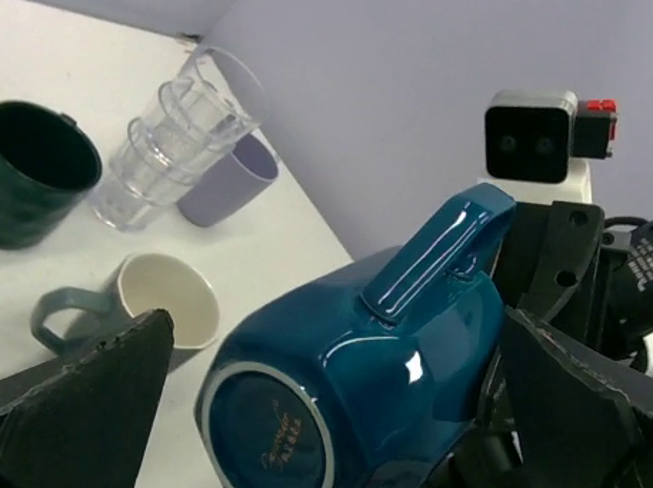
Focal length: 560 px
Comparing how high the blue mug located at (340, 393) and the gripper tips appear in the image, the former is lower.
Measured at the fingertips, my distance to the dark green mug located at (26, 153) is 42.2 cm.
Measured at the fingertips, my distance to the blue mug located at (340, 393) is 1.4 cm.
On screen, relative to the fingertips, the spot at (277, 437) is lower.
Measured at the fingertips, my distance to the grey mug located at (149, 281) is 29.7 cm.
